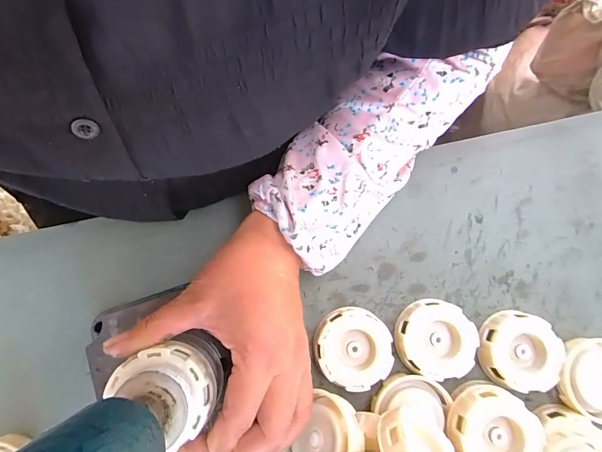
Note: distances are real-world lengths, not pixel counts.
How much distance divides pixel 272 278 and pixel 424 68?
0.177 m

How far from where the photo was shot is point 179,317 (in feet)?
0.724

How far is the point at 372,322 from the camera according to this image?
0.934 feet

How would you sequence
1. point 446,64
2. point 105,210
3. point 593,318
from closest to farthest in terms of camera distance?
point 446,64
point 105,210
point 593,318

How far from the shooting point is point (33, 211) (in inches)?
13.60

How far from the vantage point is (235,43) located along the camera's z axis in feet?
0.536

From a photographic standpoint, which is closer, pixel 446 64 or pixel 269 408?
pixel 269 408

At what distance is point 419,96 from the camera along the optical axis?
24.5 cm

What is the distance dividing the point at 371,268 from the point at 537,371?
15.7 centimetres

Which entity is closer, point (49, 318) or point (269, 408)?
point (269, 408)

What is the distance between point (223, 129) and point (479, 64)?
18.7cm

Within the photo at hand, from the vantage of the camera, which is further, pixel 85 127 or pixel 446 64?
pixel 446 64

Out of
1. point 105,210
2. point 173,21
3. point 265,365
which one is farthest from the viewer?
point 105,210

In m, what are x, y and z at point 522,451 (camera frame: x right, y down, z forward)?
(0.160, 0.162, 0.254)

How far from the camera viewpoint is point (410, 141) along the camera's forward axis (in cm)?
25.6

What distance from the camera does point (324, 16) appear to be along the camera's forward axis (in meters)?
0.160

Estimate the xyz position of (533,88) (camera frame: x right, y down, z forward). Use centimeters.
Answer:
(40.8, -24.1, 61.8)

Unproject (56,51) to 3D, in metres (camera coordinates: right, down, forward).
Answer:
(-0.109, -0.078, 0.156)

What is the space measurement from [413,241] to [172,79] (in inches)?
9.14

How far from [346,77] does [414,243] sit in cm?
16.9

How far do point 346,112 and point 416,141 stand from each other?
56 mm

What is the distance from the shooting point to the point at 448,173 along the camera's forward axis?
12.86 inches

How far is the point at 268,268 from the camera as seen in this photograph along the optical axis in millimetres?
229
